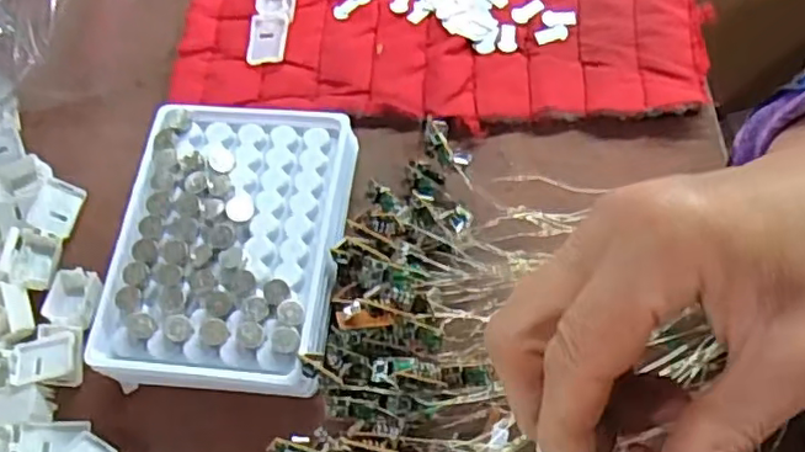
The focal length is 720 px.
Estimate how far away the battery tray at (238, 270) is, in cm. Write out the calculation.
Endpoints: (225, 107), (225, 392)
True size ≈ 13.0 cm
Size in the image = 392 - 107 = 285 px
Depth = focal length × true size / size in the image = 720 × 13.0 / 285 = 32.8 cm
